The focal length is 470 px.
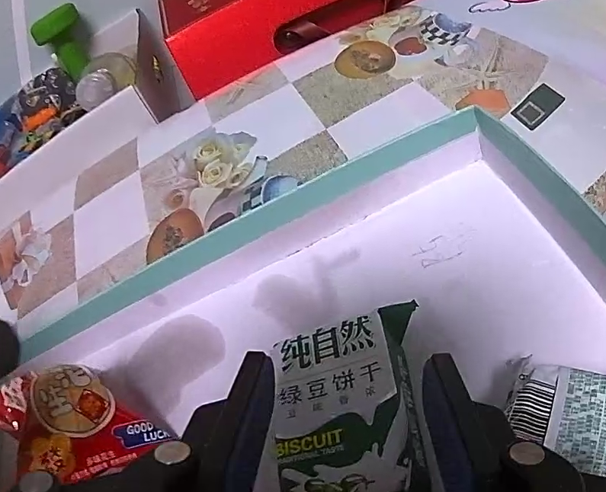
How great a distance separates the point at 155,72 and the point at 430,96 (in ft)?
1.127

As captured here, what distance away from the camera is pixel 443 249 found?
18.8 cm

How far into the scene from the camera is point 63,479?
0.136m

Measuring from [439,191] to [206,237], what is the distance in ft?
0.350

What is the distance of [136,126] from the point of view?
0.373 meters

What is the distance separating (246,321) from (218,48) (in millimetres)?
295

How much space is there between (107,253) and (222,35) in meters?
0.234

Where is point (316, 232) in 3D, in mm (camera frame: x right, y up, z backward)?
(6, 6, -215)

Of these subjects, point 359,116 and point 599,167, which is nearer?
point 599,167

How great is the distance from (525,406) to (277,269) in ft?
0.426

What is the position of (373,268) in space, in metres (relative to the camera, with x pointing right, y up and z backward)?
(0.029, -0.010, -0.196)

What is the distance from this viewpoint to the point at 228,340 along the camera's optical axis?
203mm

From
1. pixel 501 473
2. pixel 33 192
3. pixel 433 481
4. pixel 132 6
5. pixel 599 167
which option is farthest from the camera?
pixel 132 6

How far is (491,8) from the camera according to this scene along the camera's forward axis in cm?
29.2

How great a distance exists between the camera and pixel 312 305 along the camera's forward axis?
0.645ft

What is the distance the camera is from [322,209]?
210mm

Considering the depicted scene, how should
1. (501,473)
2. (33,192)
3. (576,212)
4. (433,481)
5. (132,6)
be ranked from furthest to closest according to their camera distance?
(132,6) → (33,192) → (576,212) → (433,481) → (501,473)

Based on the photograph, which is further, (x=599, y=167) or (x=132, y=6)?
(x=132, y=6)

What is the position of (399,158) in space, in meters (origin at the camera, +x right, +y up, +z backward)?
(0.043, 0.039, -0.202)

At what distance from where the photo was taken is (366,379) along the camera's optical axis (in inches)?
5.43

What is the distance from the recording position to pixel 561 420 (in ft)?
0.340

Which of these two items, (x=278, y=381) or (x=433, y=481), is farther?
(x=278, y=381)

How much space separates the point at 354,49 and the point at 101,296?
0.773 feet
